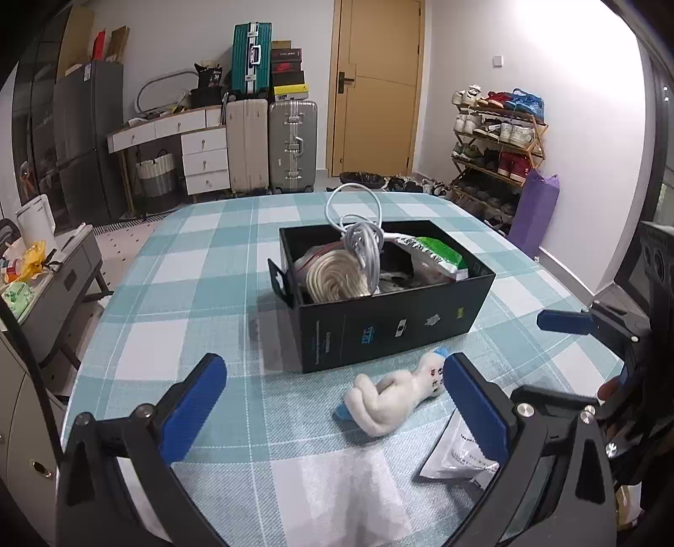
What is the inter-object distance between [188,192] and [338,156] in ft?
4.503

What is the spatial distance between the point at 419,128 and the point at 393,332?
264.6 cm

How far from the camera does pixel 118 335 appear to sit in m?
0.198

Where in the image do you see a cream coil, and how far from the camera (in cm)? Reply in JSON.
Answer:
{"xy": [330, 273], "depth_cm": 21.5}

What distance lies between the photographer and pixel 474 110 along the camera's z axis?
127.3 cm

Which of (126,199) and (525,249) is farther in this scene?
(126,199)

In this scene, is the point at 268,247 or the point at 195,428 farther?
the point at 268,247

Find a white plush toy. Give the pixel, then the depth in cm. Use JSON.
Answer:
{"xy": [392, 398], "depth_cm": 15.1}

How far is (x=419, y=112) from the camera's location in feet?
6.799

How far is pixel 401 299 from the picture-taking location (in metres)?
0.177

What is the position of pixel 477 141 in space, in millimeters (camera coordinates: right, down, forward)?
(1043, -1015, 1487)

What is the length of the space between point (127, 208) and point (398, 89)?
267.1 cm

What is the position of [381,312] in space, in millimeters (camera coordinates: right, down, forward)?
(32, 23, 178)

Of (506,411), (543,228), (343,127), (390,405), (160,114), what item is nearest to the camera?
(506,411)

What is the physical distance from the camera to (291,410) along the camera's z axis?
17.0cm

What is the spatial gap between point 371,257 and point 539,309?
295 mm

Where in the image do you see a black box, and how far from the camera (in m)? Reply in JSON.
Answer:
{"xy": [379, 333], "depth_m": 0.191}

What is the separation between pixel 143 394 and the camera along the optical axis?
15.6 centimetres

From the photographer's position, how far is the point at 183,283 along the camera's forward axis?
0.279 meters

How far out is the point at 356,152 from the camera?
2252 millimetres

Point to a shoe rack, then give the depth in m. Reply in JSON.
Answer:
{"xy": [497, 143], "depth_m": 1.152}
